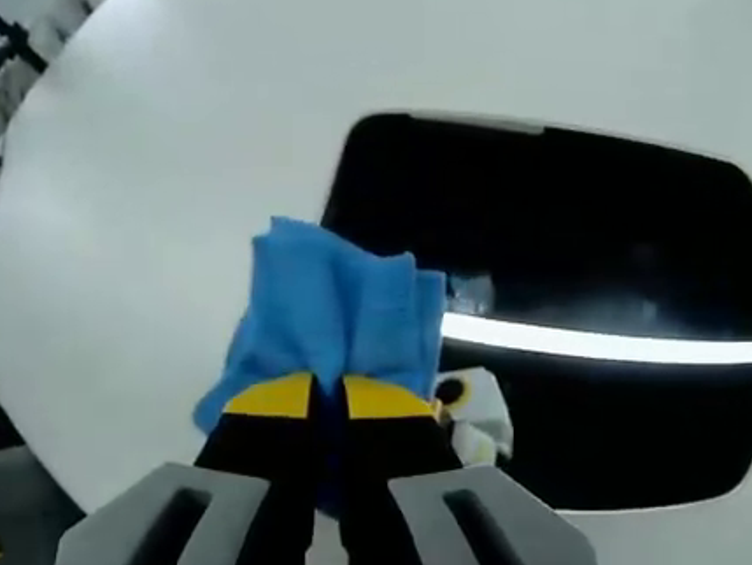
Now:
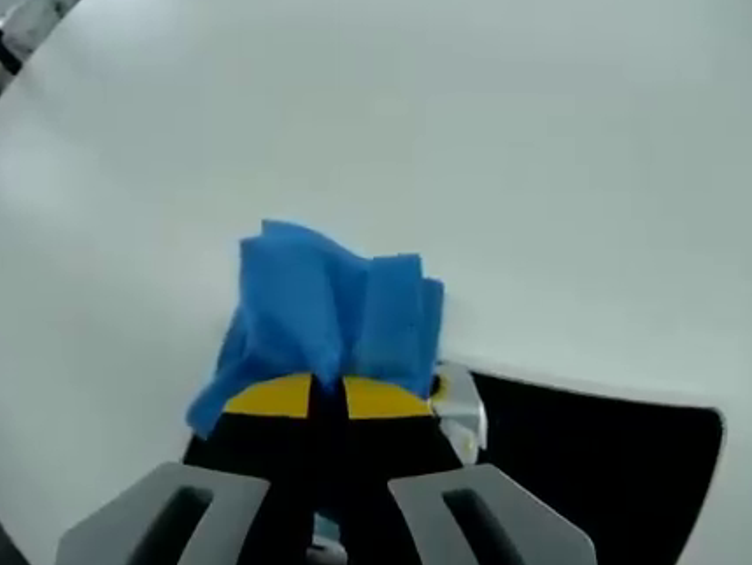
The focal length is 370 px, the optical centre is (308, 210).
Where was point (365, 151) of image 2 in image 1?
[420, 24]
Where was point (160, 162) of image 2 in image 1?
[245, 60]
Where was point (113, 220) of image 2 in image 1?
[203, 106]
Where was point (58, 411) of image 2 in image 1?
[143, 281]
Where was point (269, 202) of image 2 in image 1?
[354, 60]
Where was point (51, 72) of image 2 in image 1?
[97, 46]
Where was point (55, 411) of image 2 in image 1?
[138, 284]
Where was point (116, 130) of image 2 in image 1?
[191, 54]
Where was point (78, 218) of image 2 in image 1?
[162, 118]
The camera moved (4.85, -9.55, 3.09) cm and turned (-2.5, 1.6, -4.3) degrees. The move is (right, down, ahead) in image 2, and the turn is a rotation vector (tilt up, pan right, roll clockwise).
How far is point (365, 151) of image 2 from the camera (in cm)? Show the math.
In image 1: (420, 24)
Lens distortion: too large to triangulate
Estimated depth ≈ 17.6 cm
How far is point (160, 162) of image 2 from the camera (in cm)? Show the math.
In image 1: (245, 60)
Lens distortion: too large to triangulate
Estimated depth ≈ 21.8 cm
